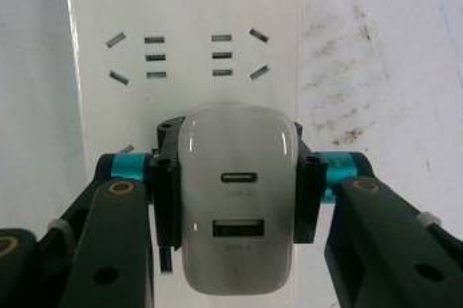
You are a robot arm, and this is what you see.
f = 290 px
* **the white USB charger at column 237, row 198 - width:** 3 cm
